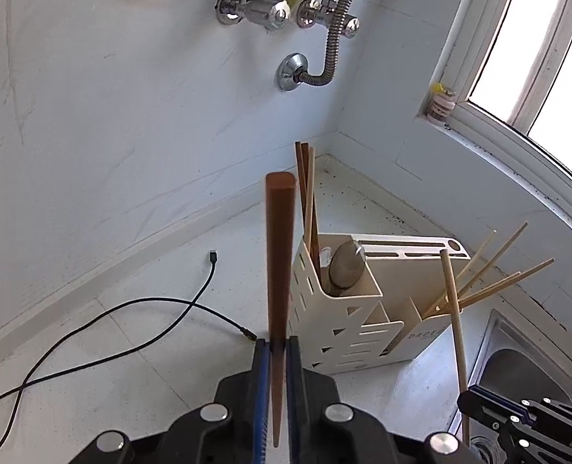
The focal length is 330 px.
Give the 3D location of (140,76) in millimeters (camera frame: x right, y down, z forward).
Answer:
(-146, -163, 291)

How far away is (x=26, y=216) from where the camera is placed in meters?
0.262

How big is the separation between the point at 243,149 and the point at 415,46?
38.5 centimetres

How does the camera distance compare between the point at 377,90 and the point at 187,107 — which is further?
the point at 377,90

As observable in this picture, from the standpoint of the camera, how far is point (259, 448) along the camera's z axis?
6.0cm

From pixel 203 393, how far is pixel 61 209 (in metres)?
0.263

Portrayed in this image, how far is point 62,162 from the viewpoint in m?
0.272

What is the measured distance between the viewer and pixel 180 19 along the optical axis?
281 millimetres

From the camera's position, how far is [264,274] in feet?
1.622

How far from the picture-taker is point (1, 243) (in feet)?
0.810

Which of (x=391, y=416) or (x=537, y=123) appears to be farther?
(x=537, y=123)

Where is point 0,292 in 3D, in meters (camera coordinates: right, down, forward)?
(-0.322, 0.056, 0.266)

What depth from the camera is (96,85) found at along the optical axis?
25.6cm

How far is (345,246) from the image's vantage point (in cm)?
32.2

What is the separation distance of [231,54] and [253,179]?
0.251 m

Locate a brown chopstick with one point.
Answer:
(280,253)

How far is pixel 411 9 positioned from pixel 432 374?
635mm

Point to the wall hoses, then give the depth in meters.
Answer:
(337, 16), 0.344 meters

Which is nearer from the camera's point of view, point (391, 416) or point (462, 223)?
point (391, 416)
